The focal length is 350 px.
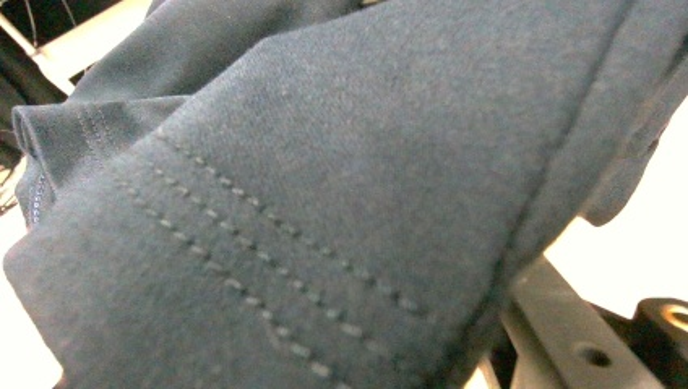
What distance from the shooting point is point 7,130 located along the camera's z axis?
1.629 meters

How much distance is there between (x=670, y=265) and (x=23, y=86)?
2.287 meters

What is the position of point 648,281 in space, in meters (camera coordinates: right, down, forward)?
(0.187, 0.053, 0.215)

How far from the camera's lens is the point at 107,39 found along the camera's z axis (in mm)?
1661

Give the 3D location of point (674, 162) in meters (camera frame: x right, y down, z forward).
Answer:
(0.242, -0.023, 0.256)

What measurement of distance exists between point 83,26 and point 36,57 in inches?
10.67

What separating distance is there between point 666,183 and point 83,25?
7.156 ft

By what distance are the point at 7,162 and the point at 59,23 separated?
2.375ft

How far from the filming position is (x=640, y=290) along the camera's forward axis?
0.698ft

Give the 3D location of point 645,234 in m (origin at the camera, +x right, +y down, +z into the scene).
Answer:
(0.199, 0.026, 0.231)

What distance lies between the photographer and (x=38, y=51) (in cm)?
149.4

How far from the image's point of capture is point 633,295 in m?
0.212

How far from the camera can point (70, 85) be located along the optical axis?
5.295 ft

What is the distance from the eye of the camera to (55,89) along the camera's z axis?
67.01 inches

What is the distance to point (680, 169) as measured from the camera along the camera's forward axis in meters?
0.252

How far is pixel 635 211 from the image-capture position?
0.789 ft
